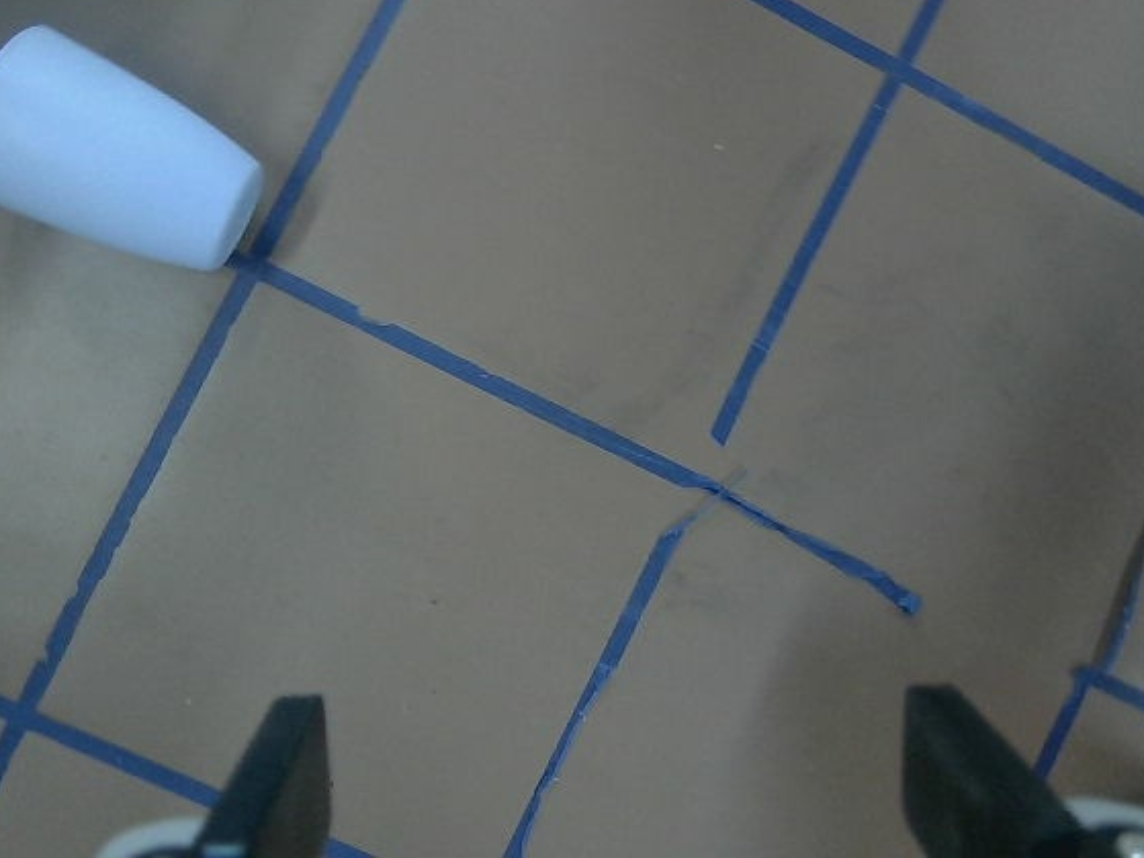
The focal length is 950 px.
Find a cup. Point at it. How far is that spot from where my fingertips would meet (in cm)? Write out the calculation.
Where the fingertips would meet: pixel (609, 712), depth ≈ 16.0 cm
Cup: pixel (68, 142), depth ≈ 38.1 cm
Forward = object depth − fingertip depth = 38.1 − 16.0 = 22.1 cm
Right of the fingertips ≈ -20.1 cm
Down from the fingertips ≈ -14.9 cm
Straight-line distance = √(forward² + right² + down²) = √(22.1² + (-20.1)² + (-14.9)²) = 33.4 cm
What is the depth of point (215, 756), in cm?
46.0
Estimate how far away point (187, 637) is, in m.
0.458
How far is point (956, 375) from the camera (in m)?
0.497
